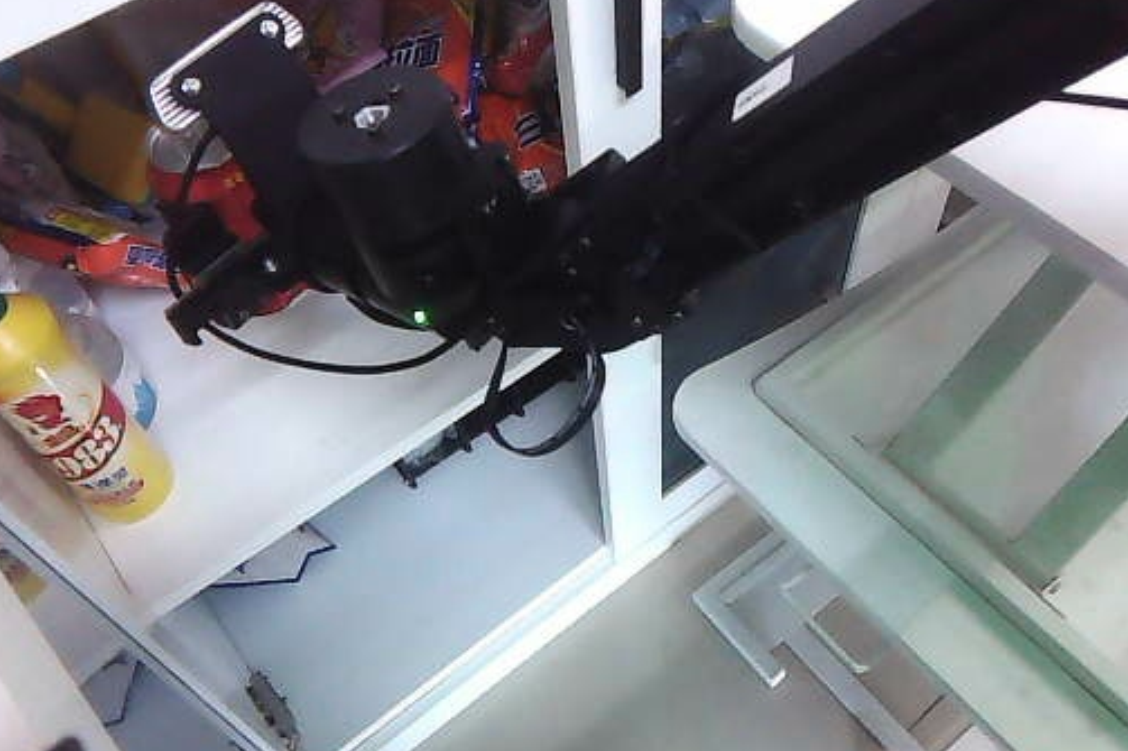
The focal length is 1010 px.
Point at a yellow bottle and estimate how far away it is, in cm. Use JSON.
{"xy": [7, 346], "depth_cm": 57.6}
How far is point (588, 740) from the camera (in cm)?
111.3
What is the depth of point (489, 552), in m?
1.156
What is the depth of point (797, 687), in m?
1.130
